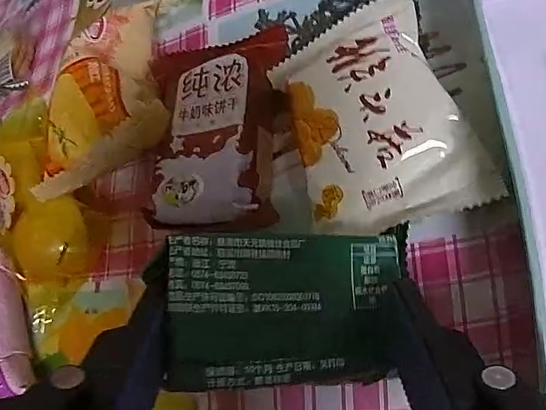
1. How far does the brown snack packet lie from the point of view of this shot in metres?
0.166 m
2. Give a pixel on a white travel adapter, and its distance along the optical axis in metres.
No white travel adapter visible
3. Does a 0.1 m opening suffice to grasp the white packet @ (391, 129) across its width?
Yes
4. At which pixel can you see a dark green packet, and how far away, in metres?
(282, 310), 0.115 m
